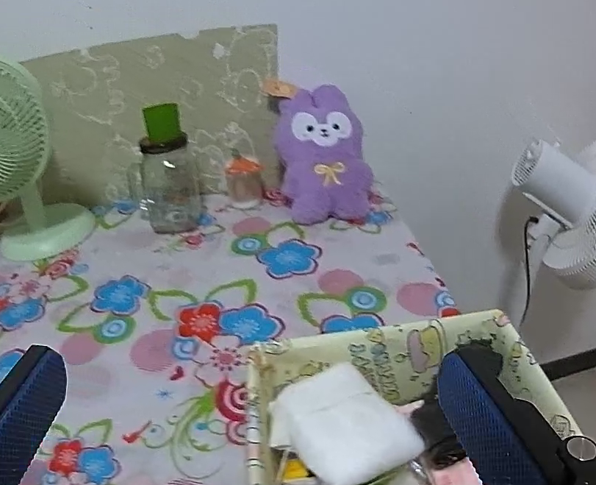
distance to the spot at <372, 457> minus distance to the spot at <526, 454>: 172mm
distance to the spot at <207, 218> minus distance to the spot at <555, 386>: -517mm
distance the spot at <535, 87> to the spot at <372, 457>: 797mm
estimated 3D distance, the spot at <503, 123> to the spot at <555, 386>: 915mm
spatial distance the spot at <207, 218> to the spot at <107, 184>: 218mm
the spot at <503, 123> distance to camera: 798mm
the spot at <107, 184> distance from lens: 766mm
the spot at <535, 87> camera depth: 768mm
